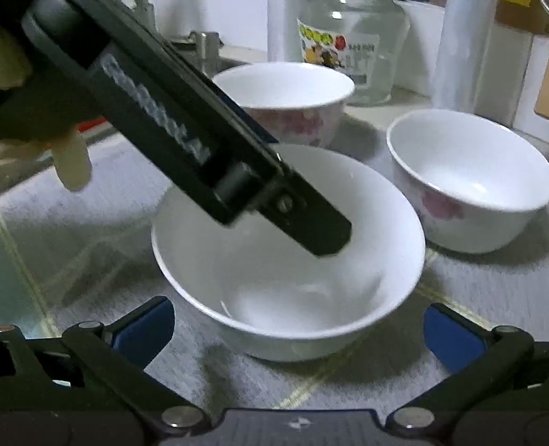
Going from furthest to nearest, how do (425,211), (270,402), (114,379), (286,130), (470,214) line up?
(286,130), (425,211), (470,214), (270,402), (114,379)

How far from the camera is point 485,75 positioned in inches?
13.94

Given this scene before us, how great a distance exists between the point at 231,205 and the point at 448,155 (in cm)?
20.7

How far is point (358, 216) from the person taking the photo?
0.188 metres

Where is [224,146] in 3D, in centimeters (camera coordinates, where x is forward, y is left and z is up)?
(9.2, 1.2, 1.8)

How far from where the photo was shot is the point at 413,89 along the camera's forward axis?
42.1cm

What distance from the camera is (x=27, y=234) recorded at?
23.3 cm

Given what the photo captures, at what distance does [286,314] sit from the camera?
0.186m

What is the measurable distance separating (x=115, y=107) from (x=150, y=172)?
0.705 feet

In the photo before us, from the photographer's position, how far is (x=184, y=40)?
558 mm

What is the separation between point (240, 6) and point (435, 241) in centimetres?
49.6

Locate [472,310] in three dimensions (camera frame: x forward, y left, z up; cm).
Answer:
(18.4, -10.3, -4.7)

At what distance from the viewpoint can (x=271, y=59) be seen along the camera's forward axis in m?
0.448

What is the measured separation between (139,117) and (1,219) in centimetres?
24.0

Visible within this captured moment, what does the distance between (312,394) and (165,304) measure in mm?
73

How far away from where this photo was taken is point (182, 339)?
0.174m

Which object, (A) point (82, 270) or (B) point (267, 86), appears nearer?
(A) point (82, 270)

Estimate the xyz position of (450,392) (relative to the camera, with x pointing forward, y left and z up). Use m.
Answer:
(0.061, -0.031, -0.031)

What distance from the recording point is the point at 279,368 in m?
0.165

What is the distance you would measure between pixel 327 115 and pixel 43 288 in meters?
0.211

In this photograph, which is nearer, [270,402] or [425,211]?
[270,402]

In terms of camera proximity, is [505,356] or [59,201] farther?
[59,201]

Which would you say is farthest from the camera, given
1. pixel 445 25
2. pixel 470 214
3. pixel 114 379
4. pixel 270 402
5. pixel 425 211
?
pixel 445 25
